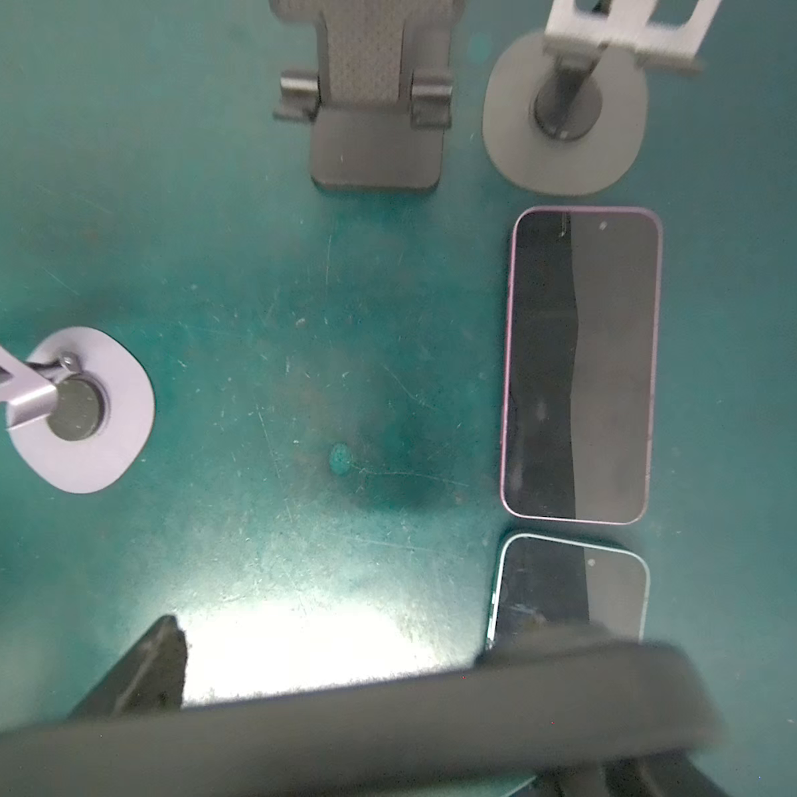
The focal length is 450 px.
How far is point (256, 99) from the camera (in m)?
0.25
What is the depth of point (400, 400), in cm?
24.2
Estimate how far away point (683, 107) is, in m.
0.23
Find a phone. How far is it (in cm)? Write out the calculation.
Position in the image: (586, 258)
Edge pixels: (505, 359), (653, 367)
Apparent size = √((653 - 505)² + (367 - 359)²) = 148 px
Actual size ≈ 7.5 cm
Distance from the camera = focal length × actual size / apparent size = 450 × 7.5 / 148 = 22.8 cm
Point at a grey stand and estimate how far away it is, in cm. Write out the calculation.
Position in the image: (373, 101)
Edge pixels: (281, 95), (451, 95)
Apparent size = 451 - 281 = 170 px
Actual size ≈ 6.8 cm
Distance from the camera = focal length × actual size / apparent size = 450 × 6.8 / 170 = 18.0 cm
